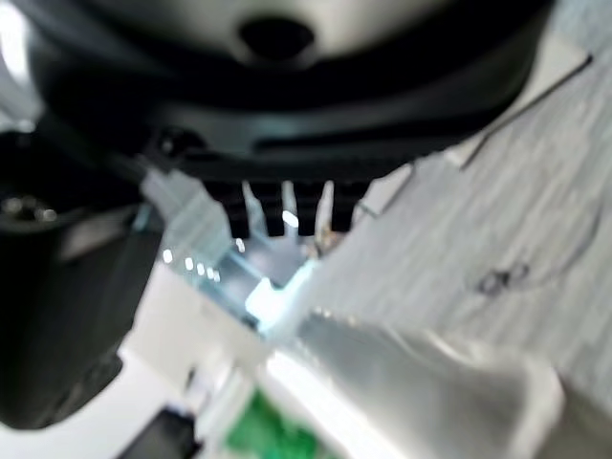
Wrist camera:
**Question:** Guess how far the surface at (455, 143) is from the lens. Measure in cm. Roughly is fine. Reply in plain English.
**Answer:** It's 6 centimeters away.

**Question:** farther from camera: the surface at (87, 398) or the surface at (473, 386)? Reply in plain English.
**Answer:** My answer is the surface at (473, 386).

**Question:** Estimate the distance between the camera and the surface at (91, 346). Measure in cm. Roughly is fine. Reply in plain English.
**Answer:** 7 centimeters from the camera.

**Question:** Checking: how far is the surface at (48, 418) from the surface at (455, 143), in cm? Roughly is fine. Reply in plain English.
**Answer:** Approximately 12 centimeters.

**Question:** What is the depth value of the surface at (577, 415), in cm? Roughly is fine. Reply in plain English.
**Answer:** About 11 centimeters.

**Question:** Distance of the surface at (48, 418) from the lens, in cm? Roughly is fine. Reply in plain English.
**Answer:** Close to 8 centimeters.

